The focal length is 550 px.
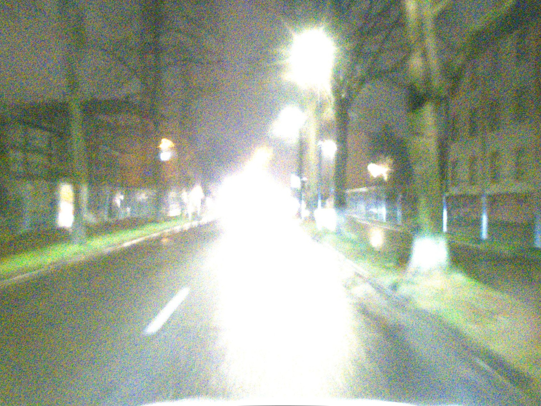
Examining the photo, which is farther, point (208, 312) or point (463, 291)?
point (463, 291)

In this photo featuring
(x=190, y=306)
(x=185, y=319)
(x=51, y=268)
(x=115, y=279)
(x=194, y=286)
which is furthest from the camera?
(x=51, y=268)

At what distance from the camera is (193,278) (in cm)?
1065

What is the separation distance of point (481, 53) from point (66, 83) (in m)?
11.6

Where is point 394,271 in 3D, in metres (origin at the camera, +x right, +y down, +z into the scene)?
(2.36, 1.24, 10.32)

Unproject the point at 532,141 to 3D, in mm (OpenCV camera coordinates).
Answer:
(14834, -3331, 30587)

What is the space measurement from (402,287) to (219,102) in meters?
22.6

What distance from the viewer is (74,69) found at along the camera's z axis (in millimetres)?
16023

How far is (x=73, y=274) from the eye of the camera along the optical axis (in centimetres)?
1227

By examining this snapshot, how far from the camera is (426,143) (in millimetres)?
9733

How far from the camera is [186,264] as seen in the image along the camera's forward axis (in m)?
13.1

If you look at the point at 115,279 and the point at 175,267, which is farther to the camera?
the point at 175,267

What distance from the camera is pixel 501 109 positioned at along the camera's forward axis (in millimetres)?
34790

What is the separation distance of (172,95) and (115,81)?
4.33 m

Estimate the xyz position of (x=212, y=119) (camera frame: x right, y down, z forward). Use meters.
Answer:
(-3.27, -4.48, 30.86)

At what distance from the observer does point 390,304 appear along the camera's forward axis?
823 centimetres

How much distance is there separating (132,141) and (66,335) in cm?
2486

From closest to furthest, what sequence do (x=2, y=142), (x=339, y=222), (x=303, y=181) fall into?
1. (x=339, y=222)
2. (x=2, y=142)
3. (x=303, y=181)

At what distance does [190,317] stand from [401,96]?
578cm

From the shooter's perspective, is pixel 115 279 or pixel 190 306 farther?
pixel 115 279

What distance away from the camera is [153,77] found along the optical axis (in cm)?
2921

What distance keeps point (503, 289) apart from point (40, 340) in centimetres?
672

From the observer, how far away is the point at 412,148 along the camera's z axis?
9.93m
